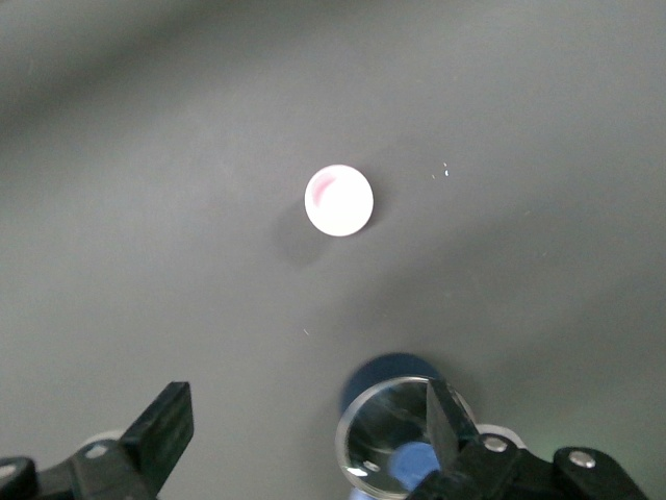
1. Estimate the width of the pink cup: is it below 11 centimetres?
yes
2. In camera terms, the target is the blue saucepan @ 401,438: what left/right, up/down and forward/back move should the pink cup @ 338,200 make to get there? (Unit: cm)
right: 8 / down: 29 / forward: 0
